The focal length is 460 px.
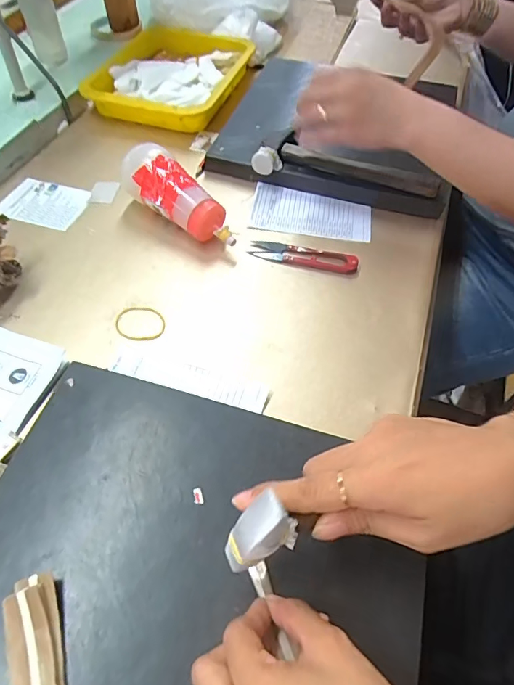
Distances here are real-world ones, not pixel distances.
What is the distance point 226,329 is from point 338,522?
0.788 feet

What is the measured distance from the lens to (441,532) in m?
0.232

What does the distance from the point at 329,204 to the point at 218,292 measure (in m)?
0.191

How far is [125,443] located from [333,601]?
185 mm

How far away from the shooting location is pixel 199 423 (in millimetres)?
367

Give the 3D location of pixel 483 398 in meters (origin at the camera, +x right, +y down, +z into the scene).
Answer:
(0.513, 0.128, 1.046)

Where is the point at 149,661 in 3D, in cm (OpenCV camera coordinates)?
(-6.3, 18.9, 27.3)

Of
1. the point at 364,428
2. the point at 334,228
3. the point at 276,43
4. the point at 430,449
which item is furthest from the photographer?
the point at 276,43

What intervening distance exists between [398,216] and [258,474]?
1.203 feet

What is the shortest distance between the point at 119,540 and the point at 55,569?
42mm

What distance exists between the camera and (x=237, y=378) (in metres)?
0.411

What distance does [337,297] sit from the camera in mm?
475

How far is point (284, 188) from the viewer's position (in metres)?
0.574

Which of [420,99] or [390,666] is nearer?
[390,666]

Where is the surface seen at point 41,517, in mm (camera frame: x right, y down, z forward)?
(-148, 121, 318)

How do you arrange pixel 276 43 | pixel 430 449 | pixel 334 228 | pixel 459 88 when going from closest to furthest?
pixel 430 449
pixel 334 228
pixel 459 88
pixel 276 43

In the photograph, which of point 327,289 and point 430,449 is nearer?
point 430,449

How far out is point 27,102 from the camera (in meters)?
0.637

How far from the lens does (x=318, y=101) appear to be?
18.56 inches

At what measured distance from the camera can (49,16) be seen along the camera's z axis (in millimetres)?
649

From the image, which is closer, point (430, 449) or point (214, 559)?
point (430, 449)

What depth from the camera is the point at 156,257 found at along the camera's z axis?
0.505 metres

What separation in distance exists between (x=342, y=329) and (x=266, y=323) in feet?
0.246
